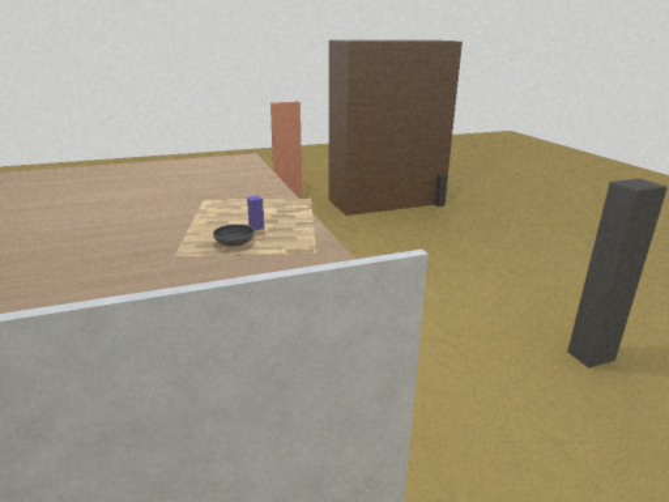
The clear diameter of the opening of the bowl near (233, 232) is 9.1 cm.
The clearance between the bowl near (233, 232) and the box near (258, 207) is 2.7 cm.
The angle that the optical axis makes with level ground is 25 deg.
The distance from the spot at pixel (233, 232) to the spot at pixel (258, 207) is 8.7 cm.
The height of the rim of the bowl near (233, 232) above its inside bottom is 2.3 cm.
